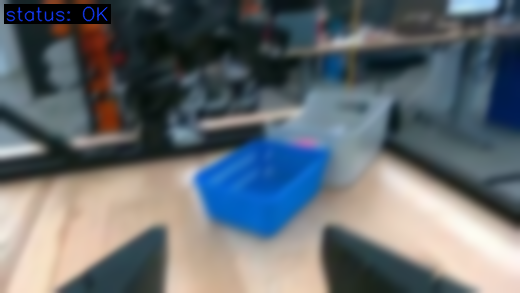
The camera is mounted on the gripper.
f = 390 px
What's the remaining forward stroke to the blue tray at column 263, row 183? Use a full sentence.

For the fingertips to be even with the blue tray at column 263, row 183, the arm must advance 41.2 cm.

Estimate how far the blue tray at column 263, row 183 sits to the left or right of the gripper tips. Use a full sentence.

In the left-right direction, the blue tray at column 263, row 183 is displaced from the claw by 6.9 cm to the right.

